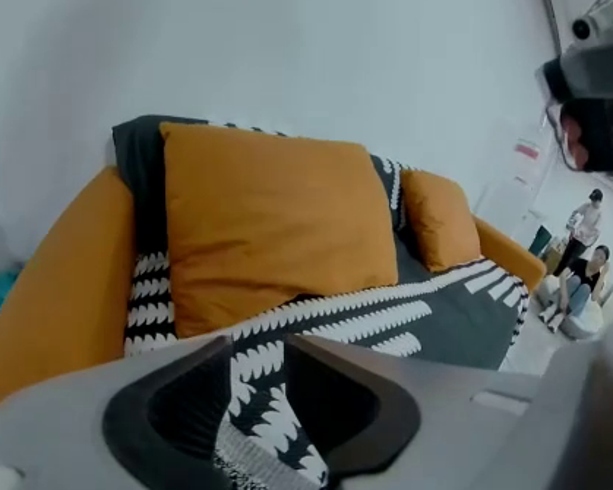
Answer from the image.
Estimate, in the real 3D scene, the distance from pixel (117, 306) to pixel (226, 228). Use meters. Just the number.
0.200
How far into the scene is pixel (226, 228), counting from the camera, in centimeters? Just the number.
32.3
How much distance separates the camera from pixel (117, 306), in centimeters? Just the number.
23.4
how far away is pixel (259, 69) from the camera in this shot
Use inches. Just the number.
17.4
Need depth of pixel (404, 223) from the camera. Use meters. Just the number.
0.877
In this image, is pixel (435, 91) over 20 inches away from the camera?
yes
